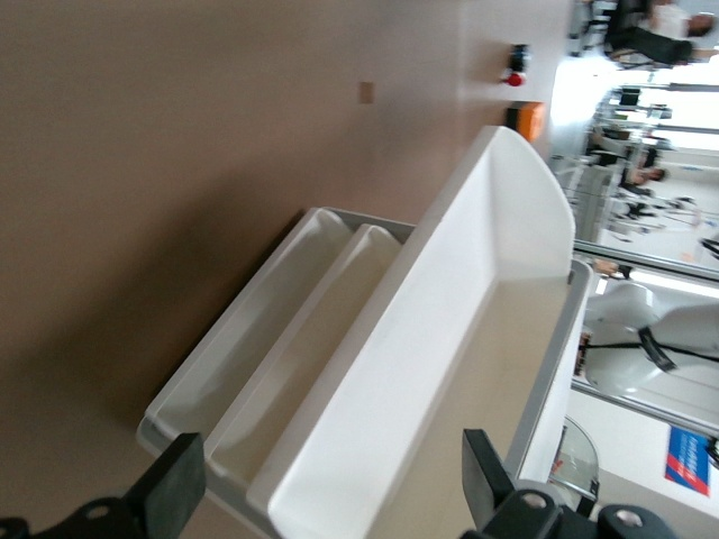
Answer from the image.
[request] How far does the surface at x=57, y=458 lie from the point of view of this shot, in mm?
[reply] 315
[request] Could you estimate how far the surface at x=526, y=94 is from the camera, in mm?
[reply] 1097
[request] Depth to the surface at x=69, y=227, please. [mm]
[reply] 283
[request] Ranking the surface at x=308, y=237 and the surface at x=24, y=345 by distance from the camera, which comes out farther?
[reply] surface at x=308, y=237
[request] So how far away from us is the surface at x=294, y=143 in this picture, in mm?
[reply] 441
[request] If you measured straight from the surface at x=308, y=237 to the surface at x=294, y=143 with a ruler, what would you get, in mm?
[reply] 97
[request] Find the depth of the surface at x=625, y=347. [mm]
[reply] 863
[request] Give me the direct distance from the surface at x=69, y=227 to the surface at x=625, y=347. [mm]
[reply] 939
